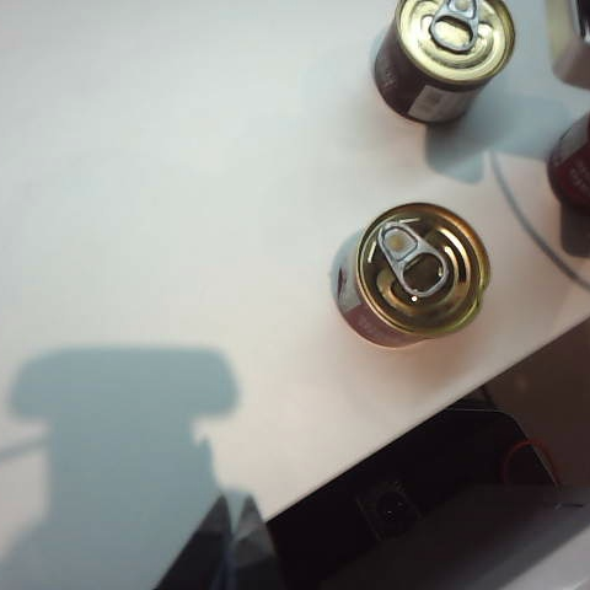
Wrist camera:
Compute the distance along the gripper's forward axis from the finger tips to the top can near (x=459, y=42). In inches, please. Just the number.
7.9

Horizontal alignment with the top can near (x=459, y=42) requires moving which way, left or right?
right

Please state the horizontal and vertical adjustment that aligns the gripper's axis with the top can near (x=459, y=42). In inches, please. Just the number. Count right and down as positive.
3.2, -2.3

